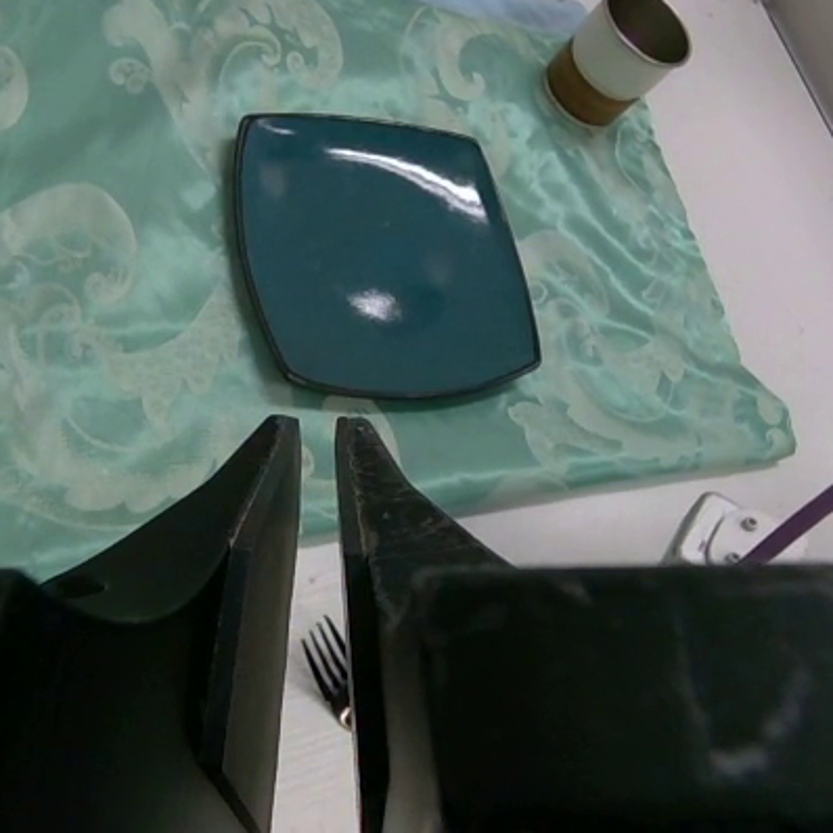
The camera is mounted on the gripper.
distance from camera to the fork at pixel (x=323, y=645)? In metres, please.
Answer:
0.393 m
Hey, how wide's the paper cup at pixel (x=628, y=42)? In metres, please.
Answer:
0.066 m
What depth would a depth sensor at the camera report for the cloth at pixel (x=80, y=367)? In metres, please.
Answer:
0.397 m
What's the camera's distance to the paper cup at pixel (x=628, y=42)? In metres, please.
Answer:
0.559 m
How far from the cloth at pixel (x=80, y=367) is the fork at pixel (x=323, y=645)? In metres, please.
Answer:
0.178 m
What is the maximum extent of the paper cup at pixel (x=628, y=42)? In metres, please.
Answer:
0.105 m
